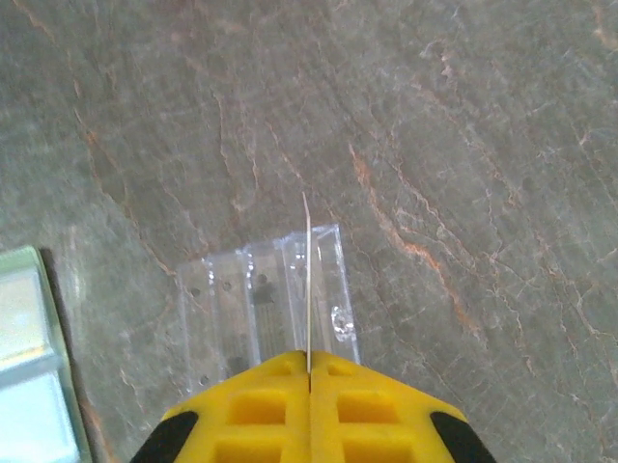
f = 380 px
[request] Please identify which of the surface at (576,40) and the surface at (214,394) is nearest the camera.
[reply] The surface at (214,394) is closer to the camera.
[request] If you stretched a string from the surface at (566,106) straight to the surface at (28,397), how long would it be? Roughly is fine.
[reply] Estimated: 19 inches.
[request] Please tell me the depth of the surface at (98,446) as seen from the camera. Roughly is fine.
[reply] 10 inches or so.
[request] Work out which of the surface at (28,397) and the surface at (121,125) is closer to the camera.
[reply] Looks like the surface at (28,397).
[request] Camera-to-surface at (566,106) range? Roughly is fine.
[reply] 13 inches, roughly.
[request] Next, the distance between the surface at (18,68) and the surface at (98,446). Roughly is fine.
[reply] Around 11 inches.
